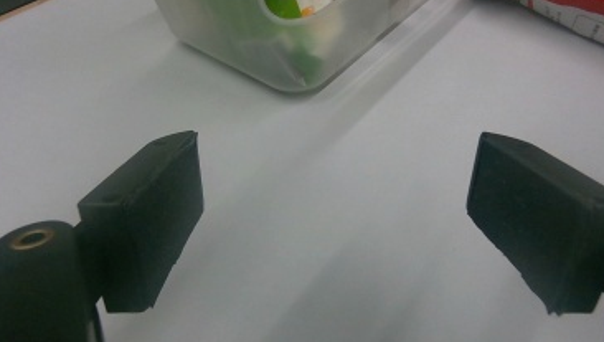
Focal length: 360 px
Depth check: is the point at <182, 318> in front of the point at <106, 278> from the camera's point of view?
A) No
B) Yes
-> A
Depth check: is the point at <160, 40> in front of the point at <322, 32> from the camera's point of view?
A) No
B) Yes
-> A
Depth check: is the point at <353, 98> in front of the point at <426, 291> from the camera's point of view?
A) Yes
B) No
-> B
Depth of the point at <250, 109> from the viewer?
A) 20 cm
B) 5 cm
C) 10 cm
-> A
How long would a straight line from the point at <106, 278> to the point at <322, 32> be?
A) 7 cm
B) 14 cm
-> B
